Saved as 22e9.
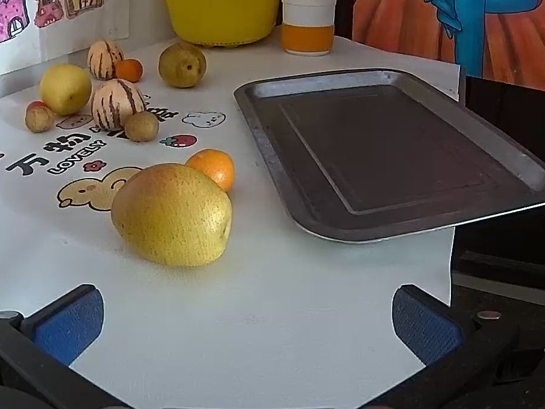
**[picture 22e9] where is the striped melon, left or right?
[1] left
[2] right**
[1] left

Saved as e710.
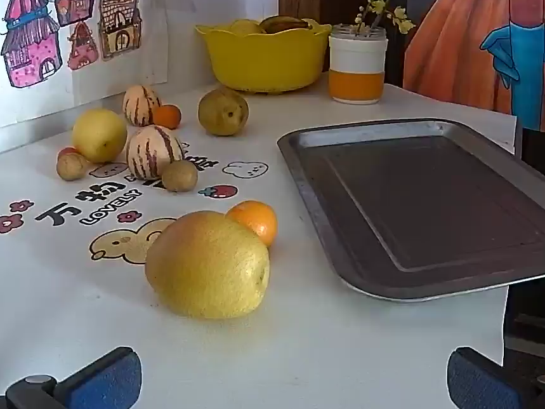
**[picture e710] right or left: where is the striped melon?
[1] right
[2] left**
[2] left

